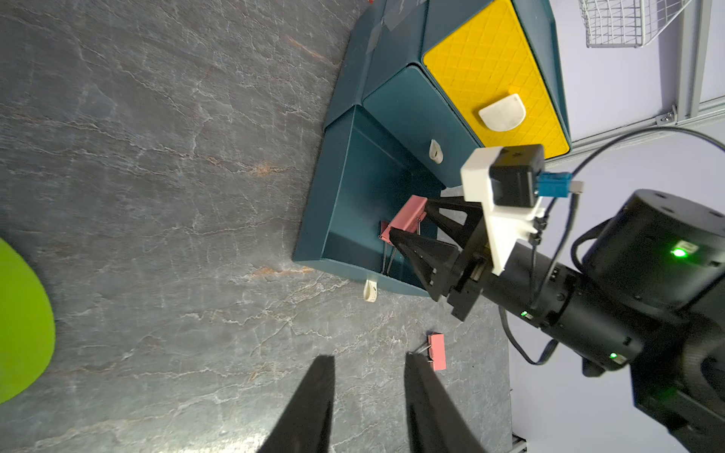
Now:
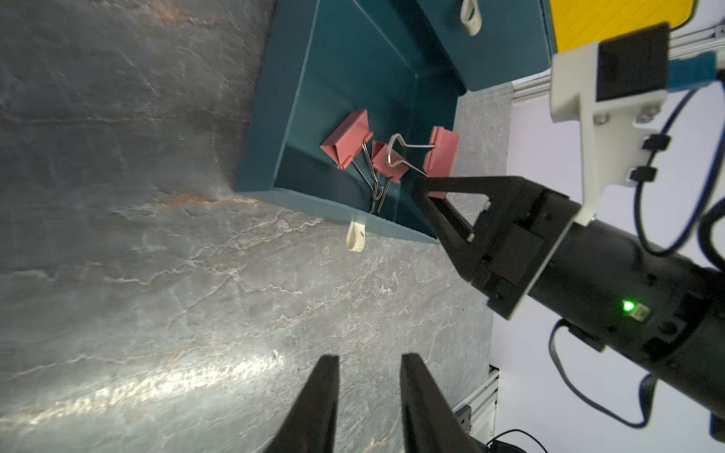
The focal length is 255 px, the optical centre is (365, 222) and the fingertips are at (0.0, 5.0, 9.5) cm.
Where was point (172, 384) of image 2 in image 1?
[249, 397]
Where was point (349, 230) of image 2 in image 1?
[365, 287]
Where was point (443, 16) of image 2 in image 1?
[420, 151]
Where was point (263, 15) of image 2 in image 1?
[312, 159]
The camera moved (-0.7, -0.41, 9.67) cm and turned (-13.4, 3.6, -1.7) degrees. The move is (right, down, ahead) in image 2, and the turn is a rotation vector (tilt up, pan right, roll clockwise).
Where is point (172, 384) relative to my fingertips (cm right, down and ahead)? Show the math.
Match in image 1: (249, 397)
Lens distortion: small
With the camera's turn undone = (249, 397) rotated by (13.4, -3.6, 1.7) degrees = (240, 321)
Shift in x = 240 - 172 = 68 px
Pixels from centre = 240 - 365 = -125 px
Depth = (focal length * move right - pixels from centre * move ahead) / shift = (255 * (-0.7) - (-125) * 9.67) / 68 = (-178.5 - (-1208.75)) / 68 = 1030.25 / 68 = 15.2 cm
Right of the camera ≈ -11.6 cm
Down from the camera ≈ 9.1 cm
From the fingertips = (right, down, depth) - fingertips = (-11.6, 9.1, 15.2) - (0.0, 5.0, 9.5) = (-11.6, 4.1, 5.7) cm
Between the fingers? no
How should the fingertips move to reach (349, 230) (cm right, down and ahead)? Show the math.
Match in image 1: (365, 287)
Lens distortion: small
With the camera's turn undone = (365, 287) rotated by (13.4, -3.6, 1.7) degrees = (348, 226)
Shift in y = 226 - 230 = -4 px, too small to triangulate
Depth by eye ≈ 21.2 cm
Right of the camera = (x - centre x) * depth / focal length = (349 - 365) * 21.2 / 255 = -1.3 cm
Down from the camera = (y - centre y) * depth / focal length = (230 - 222) * 21.2 / 255 = 0.7 cm
From the fingertips = (right, down, depth) - fingertips = (-1.3, 0.7, 21.2) - (0.0, 5.0, 9.5) = (-1.3, -4.3, 11.7) cm
Between the fingers? no
